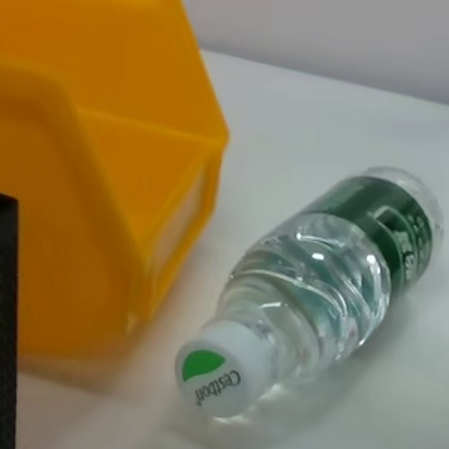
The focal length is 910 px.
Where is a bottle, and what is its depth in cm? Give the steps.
Position in the image: (313, 288)
Edge pixels: (262, 240), (353, 349)
Size in the image = √((353 − 262)² + (349 − 240)²) = 142 px
Actual size ≈ 5.6 cm
Distance from the camera = focal length × actual size ÷ size in the image = 910 × 5.6 ÷ 142 = 35.9 cm
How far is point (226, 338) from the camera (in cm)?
31.0
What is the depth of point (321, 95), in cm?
69.4
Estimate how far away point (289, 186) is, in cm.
54.4
